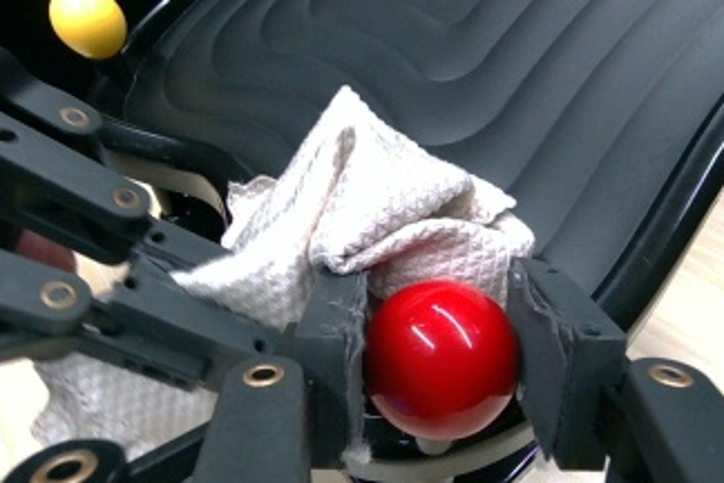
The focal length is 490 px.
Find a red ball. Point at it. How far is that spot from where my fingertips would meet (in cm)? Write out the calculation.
Where the fingertips would meet: at (433, 296), depth ≈ 11.2 cm
Red ball: at (441, 358), depth ≈ 8.3 cm
Forward = object depth - fingertip depth = 8.3 - 11.2 = -2.9 cm
Right of the fingertips ≈ -0.1 cm
Down from the fingertips ≈ 0.9 cm
Straight-line distance = √(forward² + right² + down²) = √((-2.9)² + (-0.1)² + 0.9²) = 3.0 cm
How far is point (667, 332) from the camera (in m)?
0.264
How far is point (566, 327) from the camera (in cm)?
7.2
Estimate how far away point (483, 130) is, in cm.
15.6
